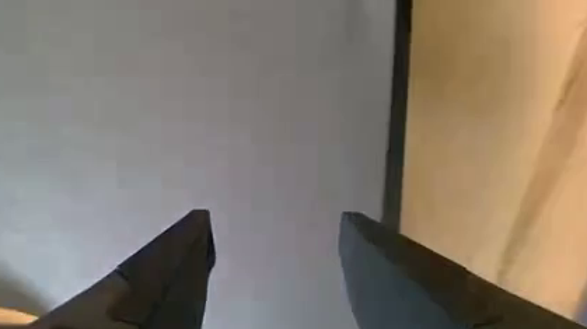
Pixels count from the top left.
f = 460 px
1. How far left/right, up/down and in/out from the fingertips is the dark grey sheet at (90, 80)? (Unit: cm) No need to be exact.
Left by 7 cm, up by 2 cm, forward by 10 cm.
